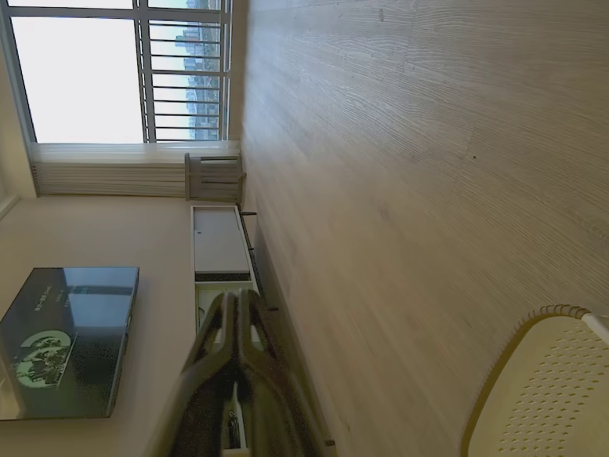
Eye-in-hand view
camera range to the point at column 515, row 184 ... 0.67 metres
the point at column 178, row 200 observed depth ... 3.86 metres
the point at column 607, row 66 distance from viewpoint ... 0.52 metres
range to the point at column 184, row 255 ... 2.97 metres
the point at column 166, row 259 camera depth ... 2.89 metres
